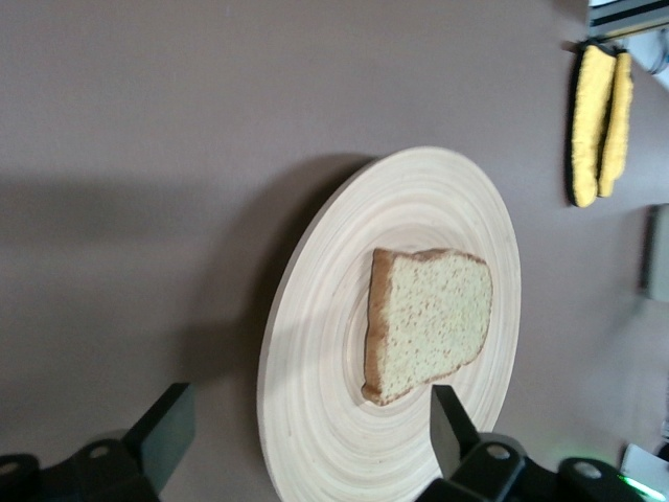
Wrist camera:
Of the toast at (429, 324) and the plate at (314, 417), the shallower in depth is the plate.
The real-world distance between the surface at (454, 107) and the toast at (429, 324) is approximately 20.8 cm.
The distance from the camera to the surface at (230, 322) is 24.5 cm.
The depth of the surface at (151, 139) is 20.4 cm.
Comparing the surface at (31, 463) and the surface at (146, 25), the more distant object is the surface at (146, 25).
